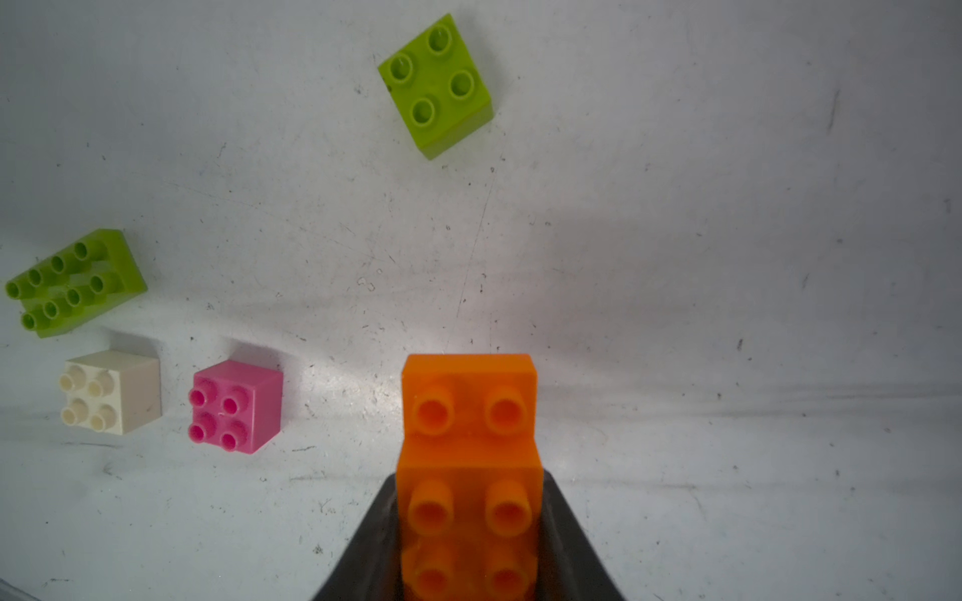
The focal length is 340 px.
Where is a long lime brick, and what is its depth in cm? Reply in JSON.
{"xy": [73, 284], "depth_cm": 16.1}
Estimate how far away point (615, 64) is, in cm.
13.3
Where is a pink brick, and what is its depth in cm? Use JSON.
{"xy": [238, 407], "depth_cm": 14.5}
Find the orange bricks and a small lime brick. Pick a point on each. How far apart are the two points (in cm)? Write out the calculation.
Orange bricks: at (468, 416), depth ≈ 8.2 cm
Small lime brick: at (438, 86), depth ≈ 12.4 cm
Gap across the image ≈ 10.0 cm
Depth gap = 12.4 - 8.2 = 4.2 cm
Total distance = √(gap across the image² + depth gap²) = √(10.0² + 4.2²) = 10.8 cm
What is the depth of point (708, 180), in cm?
13.4
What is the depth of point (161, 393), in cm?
17.8
